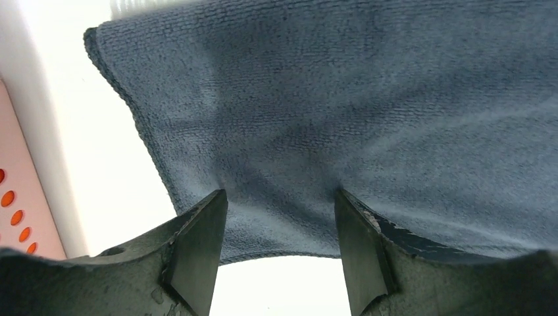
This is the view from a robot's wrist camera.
* **Euclidean distance to the cloth at (329, 131) from fingertips:** 43mm.
